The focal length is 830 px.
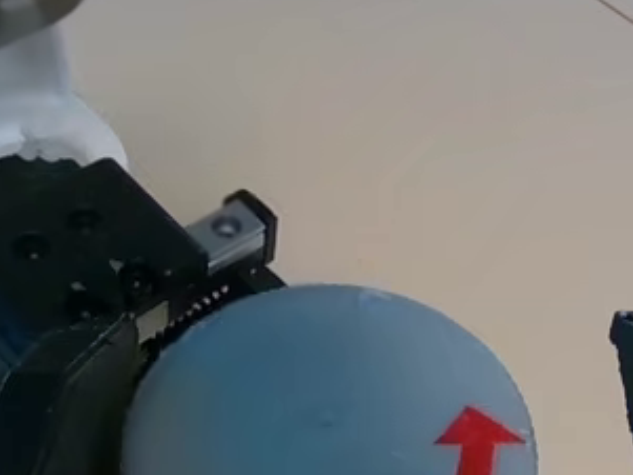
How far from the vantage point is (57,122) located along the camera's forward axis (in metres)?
0.139

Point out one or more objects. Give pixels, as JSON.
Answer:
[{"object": "grey ribbed cap", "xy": [329, 469]}]

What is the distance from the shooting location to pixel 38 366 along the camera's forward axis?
3.66 inches

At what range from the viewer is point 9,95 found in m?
0.133

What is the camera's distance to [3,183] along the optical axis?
0.413 feet

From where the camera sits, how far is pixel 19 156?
133 millimetres
